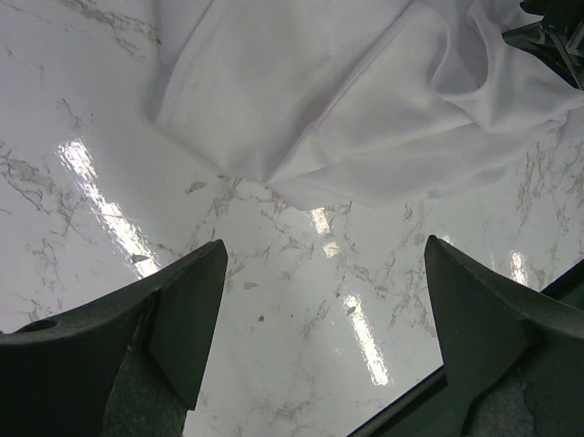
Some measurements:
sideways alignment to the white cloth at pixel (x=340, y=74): right 0.012 m
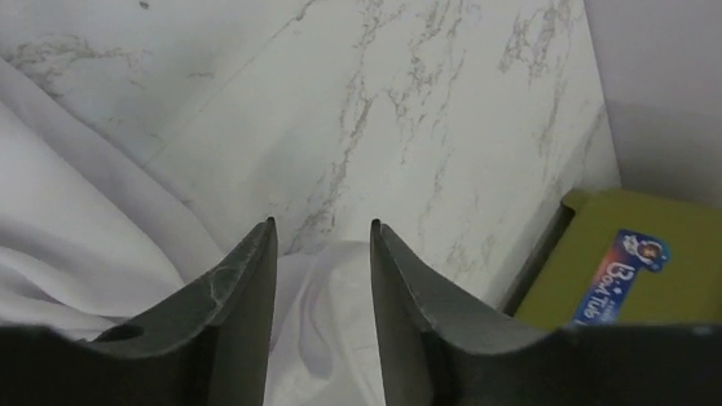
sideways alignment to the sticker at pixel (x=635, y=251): right 0.268 m
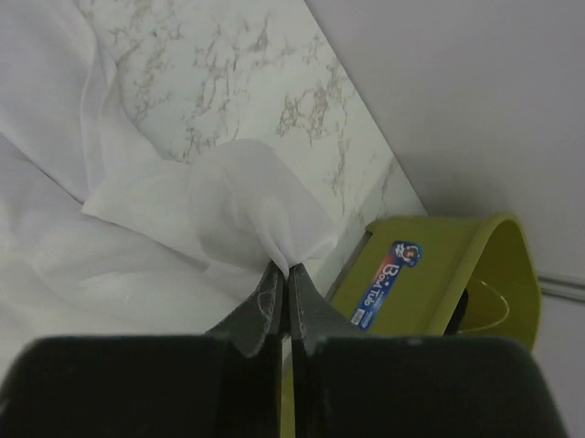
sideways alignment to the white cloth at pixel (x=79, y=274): left 0.129 m
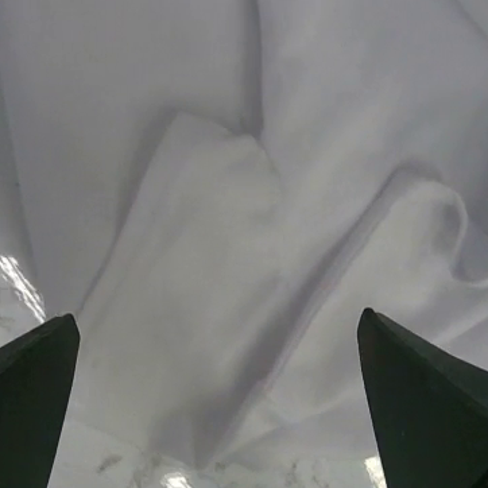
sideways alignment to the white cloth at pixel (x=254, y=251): right 0.018 m
